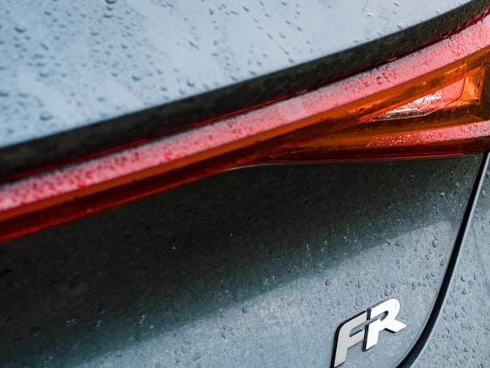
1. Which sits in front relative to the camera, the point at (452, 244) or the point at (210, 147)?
the point at (210, 147)
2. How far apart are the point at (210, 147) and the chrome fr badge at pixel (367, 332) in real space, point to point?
20.7 cm
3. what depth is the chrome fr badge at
85.3 cm
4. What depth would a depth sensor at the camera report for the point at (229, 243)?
80.8 cm
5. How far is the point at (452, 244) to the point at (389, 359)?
11.5 cm
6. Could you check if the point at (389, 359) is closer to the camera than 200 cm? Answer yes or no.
yes
